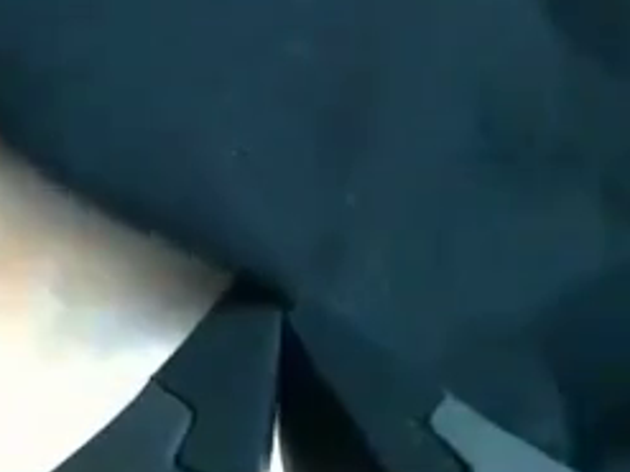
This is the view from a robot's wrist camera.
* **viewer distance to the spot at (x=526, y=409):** 17.1cm.
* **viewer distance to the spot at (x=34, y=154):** 9.1cm.
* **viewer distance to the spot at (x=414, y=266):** 14.9cm.
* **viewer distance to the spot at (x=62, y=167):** 9.4cm.
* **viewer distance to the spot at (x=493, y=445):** 6.8cm.
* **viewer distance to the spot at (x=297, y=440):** 9.4cm.
